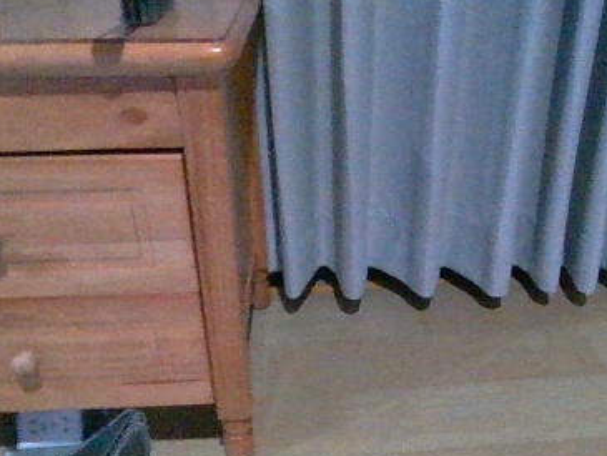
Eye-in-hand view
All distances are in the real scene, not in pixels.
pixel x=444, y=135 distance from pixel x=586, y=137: 210 mm
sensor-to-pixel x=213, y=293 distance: 682 mm
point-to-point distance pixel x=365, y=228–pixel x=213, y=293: 356 mm
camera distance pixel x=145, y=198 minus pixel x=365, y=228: -333 mm
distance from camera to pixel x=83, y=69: 571 mm
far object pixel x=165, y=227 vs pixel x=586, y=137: pixel x=586, y=137
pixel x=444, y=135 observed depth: 917 mm
